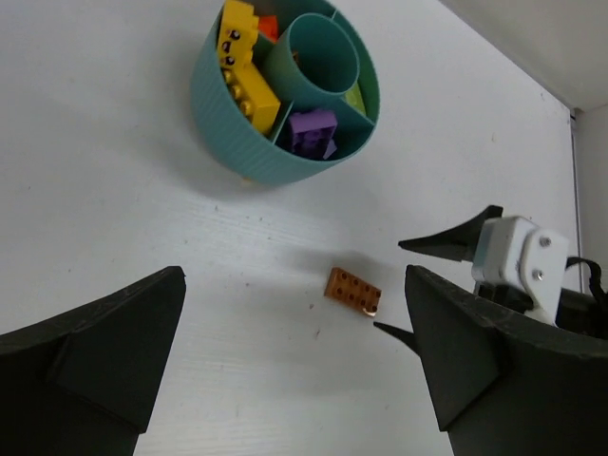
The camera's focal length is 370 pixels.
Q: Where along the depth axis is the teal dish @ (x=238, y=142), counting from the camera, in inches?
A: 11.0in
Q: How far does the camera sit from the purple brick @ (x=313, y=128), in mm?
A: 262mm
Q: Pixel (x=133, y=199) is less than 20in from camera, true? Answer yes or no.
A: yes
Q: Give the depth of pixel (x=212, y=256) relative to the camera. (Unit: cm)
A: 32.2cm
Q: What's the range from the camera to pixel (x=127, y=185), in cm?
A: 29.4cm
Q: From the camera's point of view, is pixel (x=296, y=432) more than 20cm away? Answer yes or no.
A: yes
